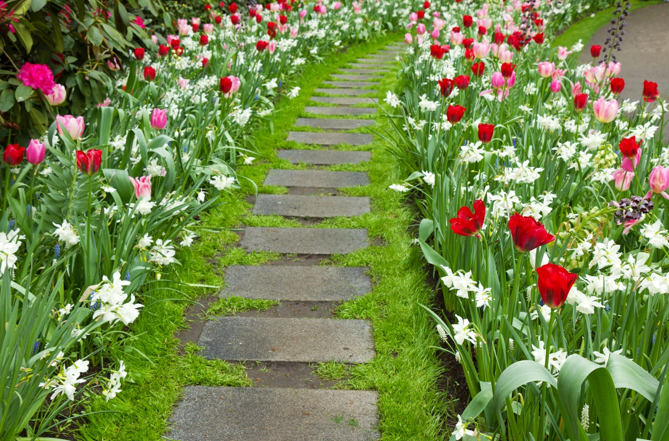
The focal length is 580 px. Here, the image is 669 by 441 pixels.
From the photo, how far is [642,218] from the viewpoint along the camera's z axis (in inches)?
62.9

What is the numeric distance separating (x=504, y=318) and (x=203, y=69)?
325 centimetres

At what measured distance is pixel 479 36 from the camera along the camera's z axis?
19.9 feet

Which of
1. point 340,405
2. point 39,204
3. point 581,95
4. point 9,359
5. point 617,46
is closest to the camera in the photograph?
point 9,359

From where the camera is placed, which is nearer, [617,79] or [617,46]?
[617,79]

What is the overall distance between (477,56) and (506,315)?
2.59 meters

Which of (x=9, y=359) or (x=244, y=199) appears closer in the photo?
(x=9, y=359)

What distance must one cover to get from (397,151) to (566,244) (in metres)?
2.17

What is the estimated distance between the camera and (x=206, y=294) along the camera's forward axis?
8.32 ft

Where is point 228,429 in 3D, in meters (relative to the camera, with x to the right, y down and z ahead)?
(-0.33, 0.64, 1.78)

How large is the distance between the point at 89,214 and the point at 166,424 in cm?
73

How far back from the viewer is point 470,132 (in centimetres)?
322

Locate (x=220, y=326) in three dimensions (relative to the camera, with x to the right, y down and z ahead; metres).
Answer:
(-0.46, 0.42, 2.30)

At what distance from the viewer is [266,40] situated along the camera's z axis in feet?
17.8

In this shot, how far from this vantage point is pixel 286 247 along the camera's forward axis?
115 inches

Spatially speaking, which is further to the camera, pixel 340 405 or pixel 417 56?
pixel 417 56

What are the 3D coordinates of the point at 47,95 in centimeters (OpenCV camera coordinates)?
(-131, -57, 264)

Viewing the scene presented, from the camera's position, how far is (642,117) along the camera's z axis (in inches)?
128

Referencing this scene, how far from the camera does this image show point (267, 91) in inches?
194

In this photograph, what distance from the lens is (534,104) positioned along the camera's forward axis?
12.4 feet

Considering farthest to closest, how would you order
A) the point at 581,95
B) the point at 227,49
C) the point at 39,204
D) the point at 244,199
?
the point at 227,49, the point at 244,199, the point at 581,95, the point at 39,204

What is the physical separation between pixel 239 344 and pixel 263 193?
153 centimetres

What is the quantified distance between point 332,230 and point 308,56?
437 cm
